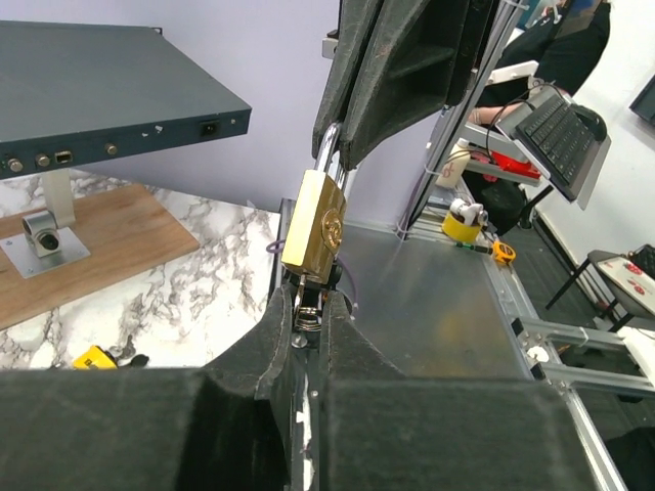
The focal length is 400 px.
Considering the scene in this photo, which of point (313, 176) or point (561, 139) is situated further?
point (561, 139)

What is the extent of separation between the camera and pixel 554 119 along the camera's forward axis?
0.73 m

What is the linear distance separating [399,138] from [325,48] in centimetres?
66.8

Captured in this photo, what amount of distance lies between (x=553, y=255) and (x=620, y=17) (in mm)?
1513

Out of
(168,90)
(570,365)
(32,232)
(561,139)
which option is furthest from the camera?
(570,365)

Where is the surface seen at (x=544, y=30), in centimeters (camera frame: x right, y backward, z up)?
(71.4, -131.7, 73.2)

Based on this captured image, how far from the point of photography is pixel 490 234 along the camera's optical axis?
3.605 ft

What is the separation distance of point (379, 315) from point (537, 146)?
396mm

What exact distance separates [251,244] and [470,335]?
1.562 feet

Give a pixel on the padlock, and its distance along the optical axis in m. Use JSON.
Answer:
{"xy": [315, 227], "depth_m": 0.127}

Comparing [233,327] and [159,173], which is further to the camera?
[159,173]

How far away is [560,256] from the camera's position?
2.78 m

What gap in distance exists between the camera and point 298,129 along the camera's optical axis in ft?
2.74

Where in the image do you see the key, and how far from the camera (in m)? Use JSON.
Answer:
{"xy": [299, 297], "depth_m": 0.140}

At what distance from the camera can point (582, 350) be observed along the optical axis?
86.8 cm

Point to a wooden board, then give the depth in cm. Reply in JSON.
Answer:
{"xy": [102, 246], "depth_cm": 69.6}

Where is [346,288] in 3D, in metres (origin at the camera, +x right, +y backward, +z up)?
(0.032, -0.798, -0.076)

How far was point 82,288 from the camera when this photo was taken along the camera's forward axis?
627 mm

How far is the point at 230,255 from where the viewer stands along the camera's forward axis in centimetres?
78.5

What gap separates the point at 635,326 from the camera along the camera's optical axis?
181.4cm
